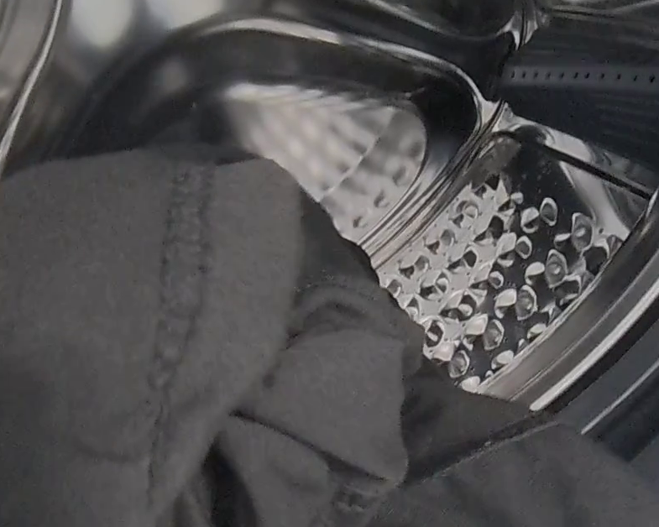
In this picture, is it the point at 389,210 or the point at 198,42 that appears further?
the point at 389,210

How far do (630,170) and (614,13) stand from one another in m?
0.10

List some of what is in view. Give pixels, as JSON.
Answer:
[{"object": "dark grey crumpled garment", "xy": [93, 417]}]

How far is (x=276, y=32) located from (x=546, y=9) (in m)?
0.19

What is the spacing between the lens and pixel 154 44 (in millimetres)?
205

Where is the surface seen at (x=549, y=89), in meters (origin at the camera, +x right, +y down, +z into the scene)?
(0.124, -0.103, 0.230)

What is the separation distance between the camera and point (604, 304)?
0.12 m

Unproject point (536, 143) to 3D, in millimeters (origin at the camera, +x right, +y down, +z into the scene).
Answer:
(143, -87, 287)

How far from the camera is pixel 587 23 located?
236 mm

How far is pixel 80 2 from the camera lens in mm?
182

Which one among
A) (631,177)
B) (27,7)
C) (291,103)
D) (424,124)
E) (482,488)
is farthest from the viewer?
(424,124)

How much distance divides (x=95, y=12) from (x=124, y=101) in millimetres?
48

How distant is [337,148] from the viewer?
0.997 feet

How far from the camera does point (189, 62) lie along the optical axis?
0.712 feet

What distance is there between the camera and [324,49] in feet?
0.82

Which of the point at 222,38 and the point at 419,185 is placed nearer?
the point at 222,38

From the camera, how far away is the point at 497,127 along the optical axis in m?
0.32

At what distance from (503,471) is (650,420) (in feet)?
0.15
